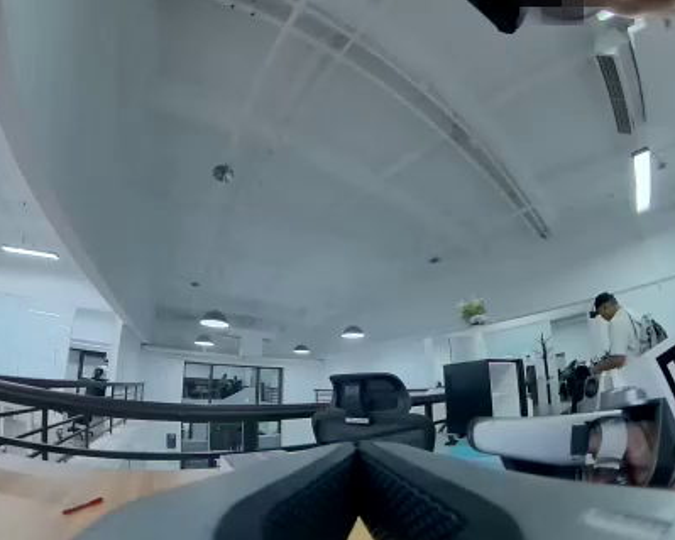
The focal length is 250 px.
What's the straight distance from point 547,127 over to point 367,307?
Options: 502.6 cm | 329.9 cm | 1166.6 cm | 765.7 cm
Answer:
502.6 cm
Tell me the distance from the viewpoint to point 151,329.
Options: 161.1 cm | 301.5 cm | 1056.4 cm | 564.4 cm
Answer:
564.4 cm
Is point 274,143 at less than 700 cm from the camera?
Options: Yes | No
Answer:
Yes
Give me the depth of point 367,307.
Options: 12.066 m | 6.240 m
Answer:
6.240 m
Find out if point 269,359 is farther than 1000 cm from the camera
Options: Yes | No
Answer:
No
